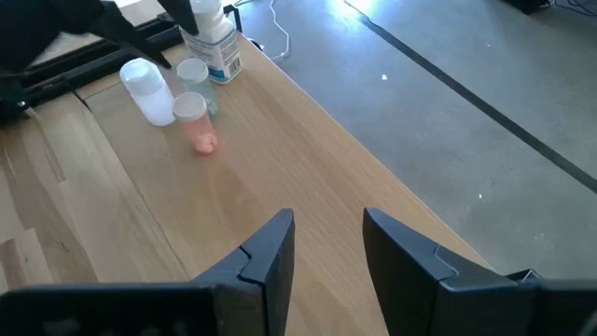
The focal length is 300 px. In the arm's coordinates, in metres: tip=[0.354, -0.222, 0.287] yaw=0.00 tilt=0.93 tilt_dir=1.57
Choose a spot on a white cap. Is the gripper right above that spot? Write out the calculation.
White cap: at (189, 106)
Spot straight below the gripper: (318, 295)
Error right in the image ≈ -0.106 m
Error up in the image ≈ 0.132 m
Image right, in the arm's axes = (cos(yaw), sin(yaw)) = (cos(0.00), sin(0.00)) = (1.000, 0.000)
Image up, in the arm's axes = (-sin(yaw), cos(yaw)) = (0.000, 1.000)
Move = error right × image right + error up × image up = -0.106 × (1.000, 0.000) + 0.132 × (0.000, 1.000) = (-0.106, 0.132) m
Target = tip + move = (0.354, -0.222) + (-0.106, 0.132) = (0.248, -0.090) m
Distance to move = √((-0.106)² + 0.132²) = 0.169 m
Lined up (within 0.02 m)? 0.169 ≥ 0.02, so no
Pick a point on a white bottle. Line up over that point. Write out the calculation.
White bottle: at (212, 46)
Spot straight below the gripper: (318, 295)
Error right in the image ≈ -0.103 m
Error up in the image ≈ 0.218 m
Image right, in the arm's axes = (cos(yaw), sin(yaw)) = (cos(0.00), sin(0.00)) = (1.000, 0.000)
Image up, in the arm's axes = (-sin(yaw), cos(yaw)) = (0.000, 1.000)
Move = error right × image right + error up × image up = -0.103 × (1.000, 0.000) + 0.218 × (0.000, 1.000) = (-0.103, 0.218) m
Target = tip + move = (0.354, -0.222) + (-0.103, 0.218) = (0.251, -0.004) m
Distance to move = √((-0.103)² + 0.218²) = 0.241 m
Lined up to begin with (within 0.02 m)? 0.241 ≥ 0.02, so no
